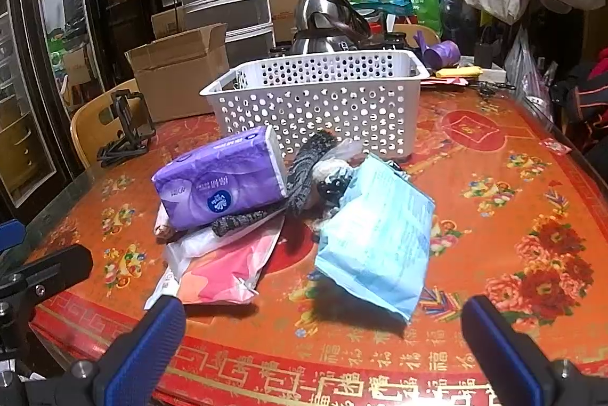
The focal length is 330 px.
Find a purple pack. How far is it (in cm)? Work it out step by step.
Location: (236, 173)
Edge pixels: (209, 144), (232, 213)
Apparent span = sqrt((232 - 209)^2 + (213 - 144)^2) = 73 px
Physical span ≈ 7.1 cm
Distance from the camera = focal length * physical span / apparent span = 330 * 7.1 / 73 = 32.1 cm
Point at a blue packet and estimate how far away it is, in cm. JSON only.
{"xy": [375, 245], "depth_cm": 24.6}
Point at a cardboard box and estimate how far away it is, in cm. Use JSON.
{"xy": [173, 67], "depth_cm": 65.1}
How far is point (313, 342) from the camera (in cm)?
24.5
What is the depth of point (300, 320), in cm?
26.4
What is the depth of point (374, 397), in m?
0.201
